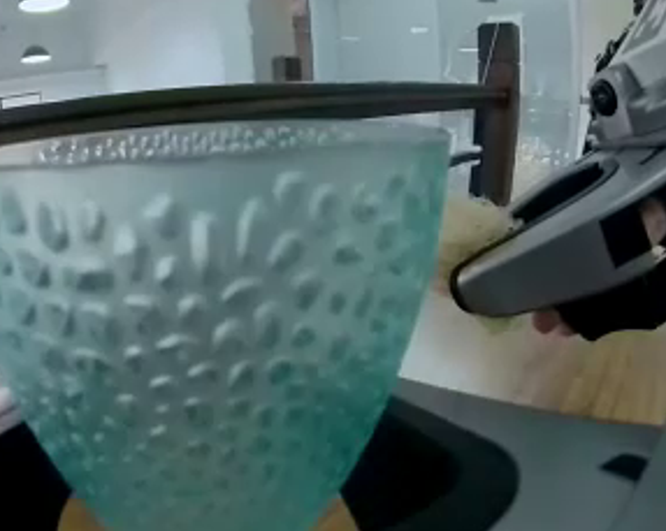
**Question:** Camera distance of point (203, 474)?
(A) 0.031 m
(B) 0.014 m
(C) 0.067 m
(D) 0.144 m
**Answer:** C

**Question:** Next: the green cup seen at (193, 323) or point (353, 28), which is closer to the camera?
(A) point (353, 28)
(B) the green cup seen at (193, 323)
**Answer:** B

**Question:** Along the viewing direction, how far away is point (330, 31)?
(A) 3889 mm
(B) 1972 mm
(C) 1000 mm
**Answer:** A

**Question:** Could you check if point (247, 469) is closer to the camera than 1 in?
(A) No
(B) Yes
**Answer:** A

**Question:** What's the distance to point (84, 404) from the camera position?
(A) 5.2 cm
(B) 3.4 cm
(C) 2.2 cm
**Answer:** A

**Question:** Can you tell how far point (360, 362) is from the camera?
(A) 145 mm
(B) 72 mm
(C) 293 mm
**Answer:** B

